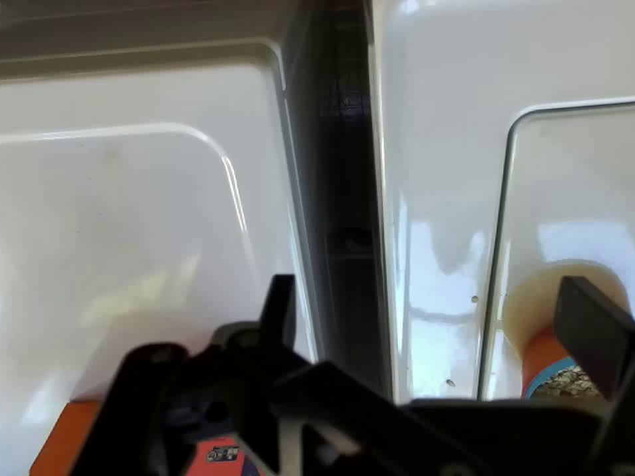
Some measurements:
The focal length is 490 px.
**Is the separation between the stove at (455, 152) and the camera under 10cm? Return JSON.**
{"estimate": false}

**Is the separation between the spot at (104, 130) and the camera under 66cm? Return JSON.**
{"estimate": true}

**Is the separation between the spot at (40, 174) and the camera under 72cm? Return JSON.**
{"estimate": true}

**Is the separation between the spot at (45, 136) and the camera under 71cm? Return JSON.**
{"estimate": true}

